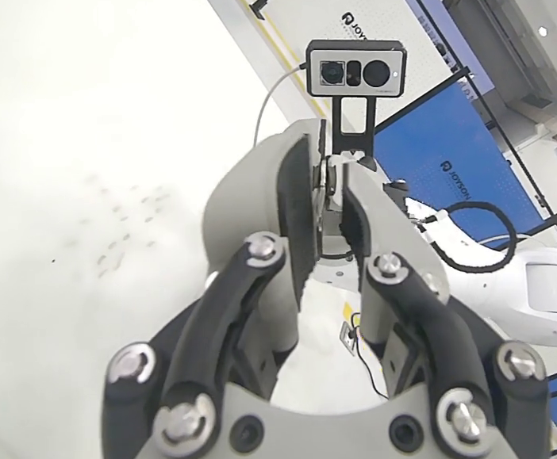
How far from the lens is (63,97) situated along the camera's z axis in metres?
0.328

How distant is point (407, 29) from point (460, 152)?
108.5 centimetres

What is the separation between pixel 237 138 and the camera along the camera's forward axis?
21.16 inches

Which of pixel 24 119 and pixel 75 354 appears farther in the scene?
pixel 24 119

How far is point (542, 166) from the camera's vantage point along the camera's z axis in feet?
19.665

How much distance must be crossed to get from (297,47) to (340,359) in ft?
9.999

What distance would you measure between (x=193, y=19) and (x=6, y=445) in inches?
22.30

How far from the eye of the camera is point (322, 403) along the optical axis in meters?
0.453

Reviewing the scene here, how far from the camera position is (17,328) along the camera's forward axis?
0.242 metres

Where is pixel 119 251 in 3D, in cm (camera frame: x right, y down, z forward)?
(-12.1, 1.6, 31.5)

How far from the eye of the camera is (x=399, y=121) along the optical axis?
299.7 centimetres

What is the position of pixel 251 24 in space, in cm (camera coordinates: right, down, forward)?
(-23.1, -164.6, 291.0)

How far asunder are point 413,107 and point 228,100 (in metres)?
2.737

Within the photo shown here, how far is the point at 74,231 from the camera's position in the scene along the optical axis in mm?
292

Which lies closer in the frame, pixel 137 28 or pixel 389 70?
pixel 389 70

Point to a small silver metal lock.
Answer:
[323, 186]

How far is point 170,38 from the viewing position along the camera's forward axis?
502 millimetres

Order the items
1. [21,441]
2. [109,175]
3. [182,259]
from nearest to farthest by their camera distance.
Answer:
[21,441] → [109,175] → [182,259]
